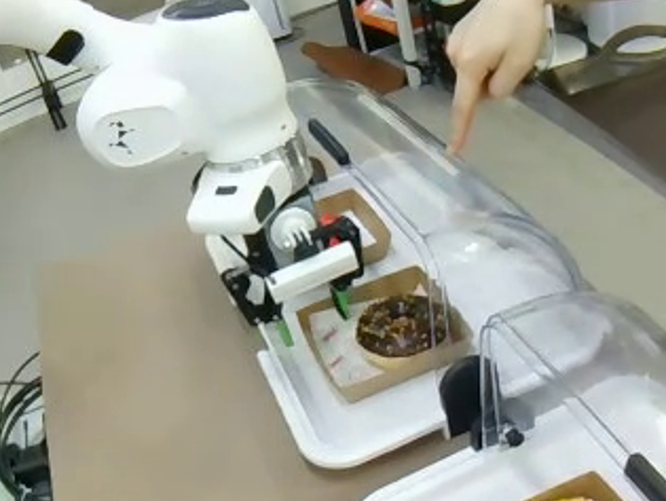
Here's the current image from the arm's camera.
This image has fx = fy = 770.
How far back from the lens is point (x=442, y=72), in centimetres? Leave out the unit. 312.5
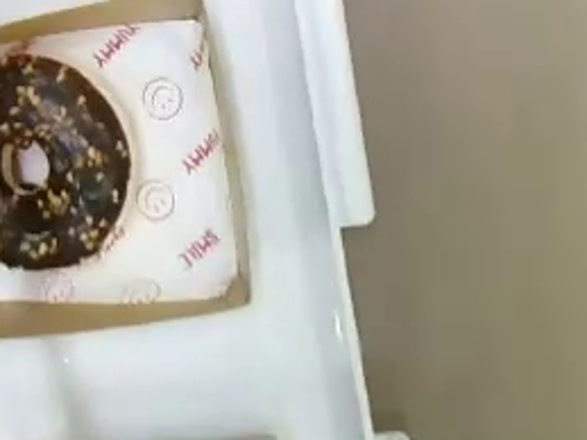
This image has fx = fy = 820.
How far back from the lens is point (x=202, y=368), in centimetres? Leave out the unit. 37.7
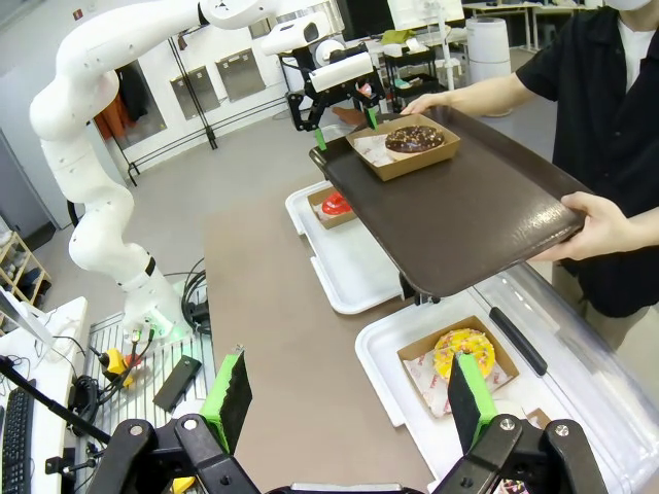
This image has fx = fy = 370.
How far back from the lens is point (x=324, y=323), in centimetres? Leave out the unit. 67.5
